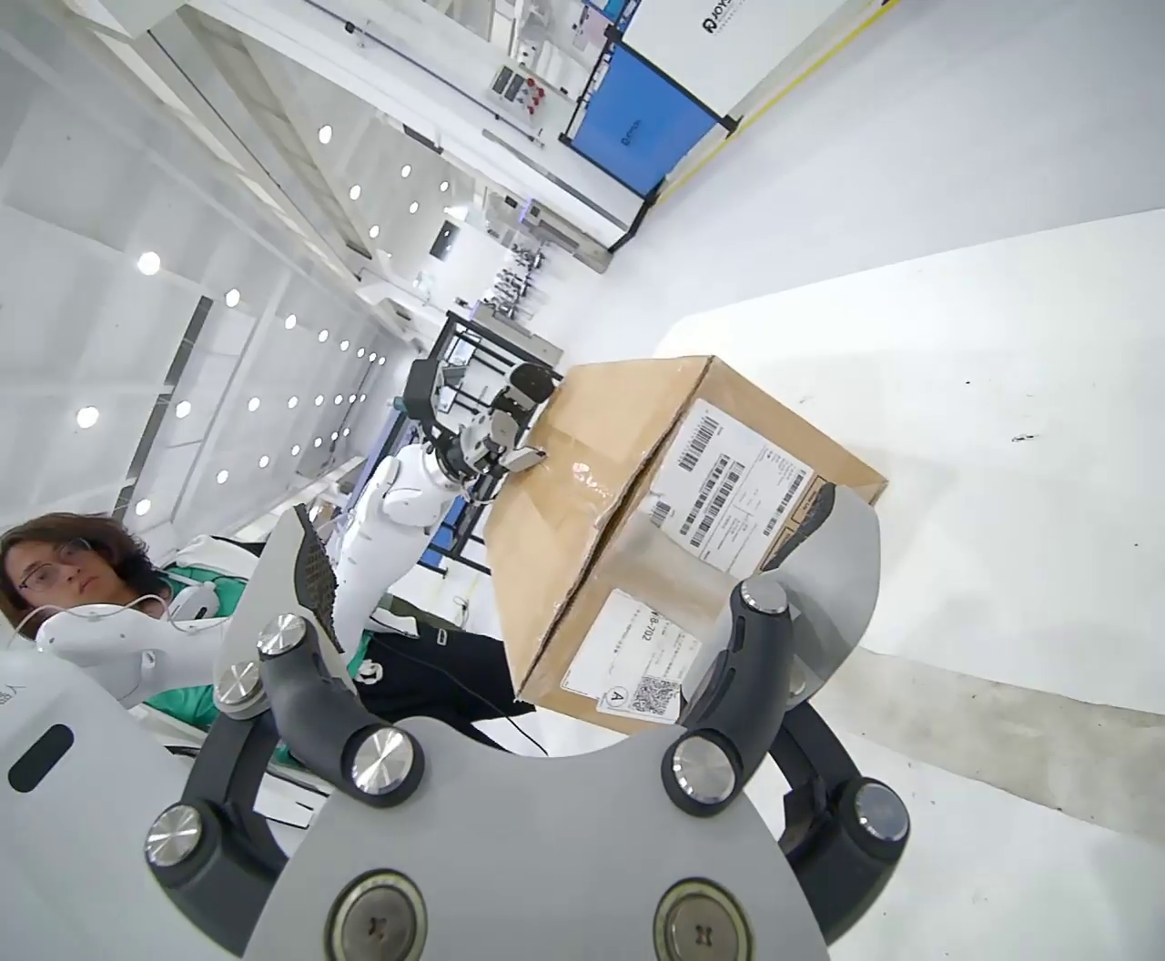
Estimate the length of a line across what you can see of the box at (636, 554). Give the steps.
Actual size ≈ 23.8 cm
Opposite edges: (531, 702), (757, 387)
Apparent size = √((757 − 531)² + (702 − 387)²) = 388 px
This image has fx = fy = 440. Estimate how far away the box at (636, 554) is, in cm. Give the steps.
Distance = focal length × actual size ÷ apparent size = 440 × 23.8 ÷ 388 = 27.0 cm
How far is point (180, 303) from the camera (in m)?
3.912
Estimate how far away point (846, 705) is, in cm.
24.4
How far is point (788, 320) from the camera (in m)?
0.460
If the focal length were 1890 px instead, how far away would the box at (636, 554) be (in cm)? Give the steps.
Distance = focal length × actual size ÷ apparent size = 1890 × 23.8 ÷ 388 = 115.9 cm
